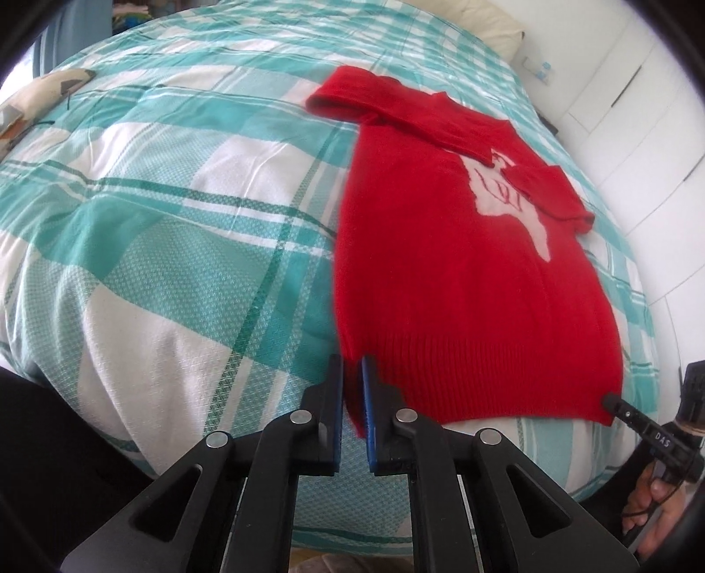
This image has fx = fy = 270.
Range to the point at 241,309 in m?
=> It's roughly 0.120 metres from the lens.
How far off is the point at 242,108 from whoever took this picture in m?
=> It's 0.212 metres away.
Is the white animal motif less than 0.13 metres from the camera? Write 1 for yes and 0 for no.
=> 0
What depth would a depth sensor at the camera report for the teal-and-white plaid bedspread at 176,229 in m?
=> The teal-and-white plaid bedspread at 176,229 sits about 0.130 metres away.
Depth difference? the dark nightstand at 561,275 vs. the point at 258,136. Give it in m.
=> I can't see the dark nightstand here.
